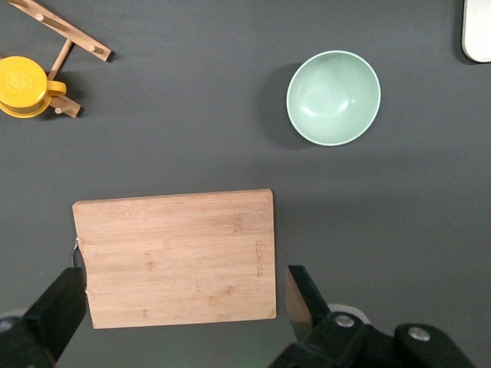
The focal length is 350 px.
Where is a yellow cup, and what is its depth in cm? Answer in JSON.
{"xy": [20, 87], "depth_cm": 43.8}
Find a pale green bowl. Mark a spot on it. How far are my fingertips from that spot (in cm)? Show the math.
Where the fingertips would meet: pixel (186, 288), depth ≈ 16.4 cm
Pale green bowl: pixel (333, 97), depth ≈ 52.9 cm
Ahead = object depth - fingertip depth = 52.9 - 16.4 = 36.5 cm
Right of the fingertips ≈ 20.3 cm
Down from the fingertips ≈ -15.5 cm
Straight-line distance = sqrt(ahead^2 + right^2 + down^2) = sqrt(36.5^2 + 20.3^2 + (-15.5)^2) = 44.5 cm
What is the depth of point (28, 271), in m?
0.61
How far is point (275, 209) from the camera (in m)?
0.58
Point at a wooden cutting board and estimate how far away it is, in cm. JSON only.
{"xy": [175, 257], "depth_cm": 58.6}
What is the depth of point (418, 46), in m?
0.53
